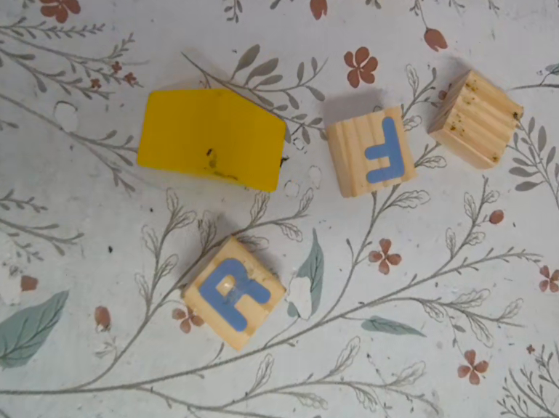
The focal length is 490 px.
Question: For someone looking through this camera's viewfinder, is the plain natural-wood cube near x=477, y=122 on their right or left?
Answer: Right

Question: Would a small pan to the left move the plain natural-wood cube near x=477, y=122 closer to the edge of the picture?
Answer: Yes

